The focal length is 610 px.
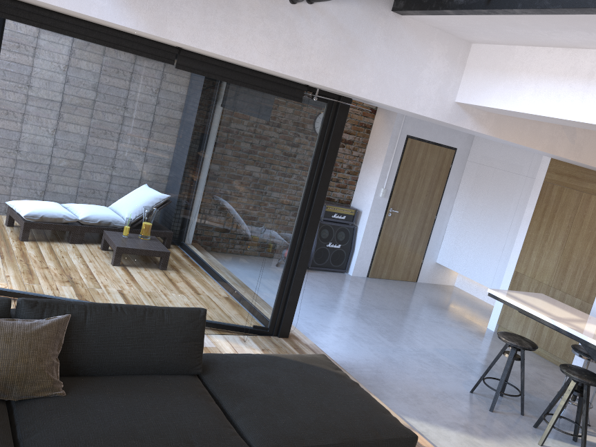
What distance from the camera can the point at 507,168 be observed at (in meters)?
8.62

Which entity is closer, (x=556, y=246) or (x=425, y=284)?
(x=556, y=246)

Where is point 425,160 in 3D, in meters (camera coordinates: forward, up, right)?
(8.84, 0.91, 1.84)

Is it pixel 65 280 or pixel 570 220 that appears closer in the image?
pixel 65 280

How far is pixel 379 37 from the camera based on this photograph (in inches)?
165

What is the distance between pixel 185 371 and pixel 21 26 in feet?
8.80

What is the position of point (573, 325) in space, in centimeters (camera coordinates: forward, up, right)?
(514, -86, 233)

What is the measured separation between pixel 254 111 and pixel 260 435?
2610 millimetres

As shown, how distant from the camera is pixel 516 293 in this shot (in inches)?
232

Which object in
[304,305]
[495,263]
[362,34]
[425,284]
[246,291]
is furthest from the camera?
[425,284]

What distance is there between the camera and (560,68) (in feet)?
12.9

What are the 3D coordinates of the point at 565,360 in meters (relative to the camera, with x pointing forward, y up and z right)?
(6.92, -1.56, 3.04)

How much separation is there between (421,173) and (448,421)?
4.67m

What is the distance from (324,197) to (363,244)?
387 centimetres

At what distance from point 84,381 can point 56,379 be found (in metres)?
0.20

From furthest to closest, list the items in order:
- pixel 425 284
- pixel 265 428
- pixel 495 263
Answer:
pixel 425 284, pixel 495 263, pixel 265 428

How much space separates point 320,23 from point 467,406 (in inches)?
134

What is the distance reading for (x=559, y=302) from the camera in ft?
19.6

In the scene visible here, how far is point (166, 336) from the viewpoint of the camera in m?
3.17

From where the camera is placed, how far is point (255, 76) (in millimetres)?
4309

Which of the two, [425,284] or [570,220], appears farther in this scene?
[425,284]

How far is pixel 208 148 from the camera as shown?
4.69 metres

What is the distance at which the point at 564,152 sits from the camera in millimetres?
5495
